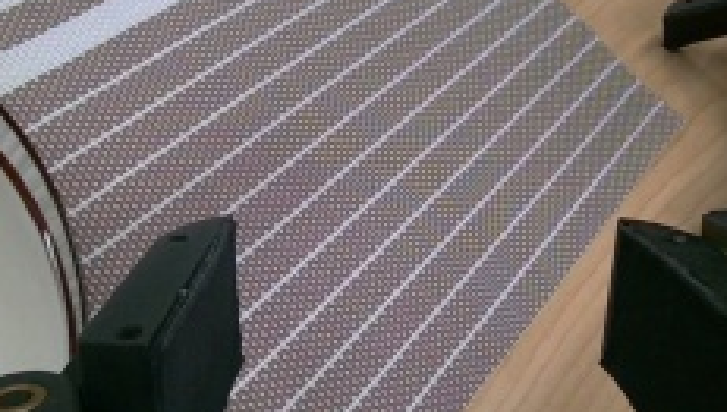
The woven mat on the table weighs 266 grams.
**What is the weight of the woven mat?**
266 grams

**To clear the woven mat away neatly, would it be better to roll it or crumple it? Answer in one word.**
Roll

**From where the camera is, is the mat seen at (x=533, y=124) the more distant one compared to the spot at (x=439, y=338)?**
Yes.

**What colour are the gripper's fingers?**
The gripper's fingers are black.

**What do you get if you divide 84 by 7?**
Dividing 84 by 7 gives 12.

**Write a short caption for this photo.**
Striped placemat on a wooden table

